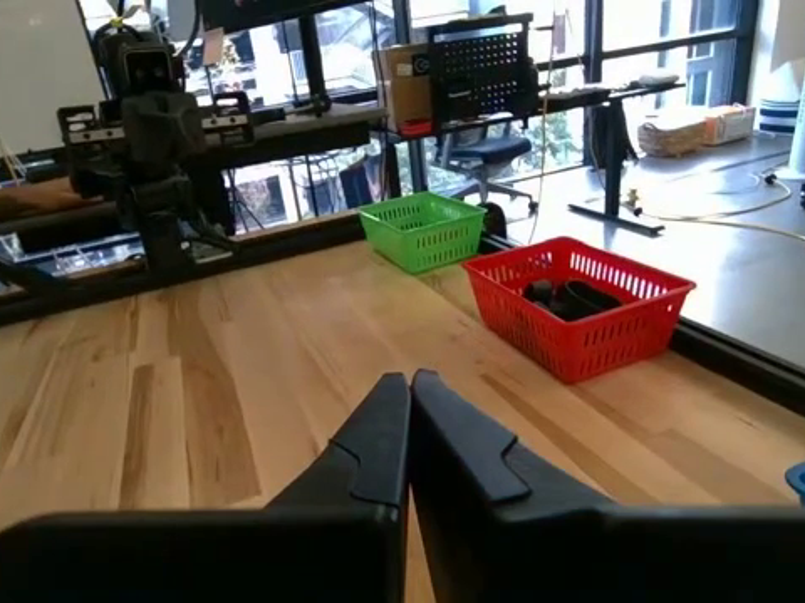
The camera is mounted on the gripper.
<question>If the red basket at pixel (x=579, y=349) stays put, which way does the green basket at pixel (x=420, y=245) go to reach it, right or left?</question>
<answer>Right</answer>
<question>Estimate the width of the red basket at pixel (x=579, y=349): is it below 0.4 metres?</question>
<answer>Yes</answer>
<question>Starting at the red basket at pixel (x=579, y=349) in the picture, would you move down or up to reach the green basket at pixel (x=420, y=245)?</question>
<answer>Up</answer>
<question>The red basket at pixel (x=579, y=349) is staying where it is; to get the green basket at pixel (x=420, y=245) there, must it go farther from the camera or closer to it?</question>
<answer>Closer</answer>
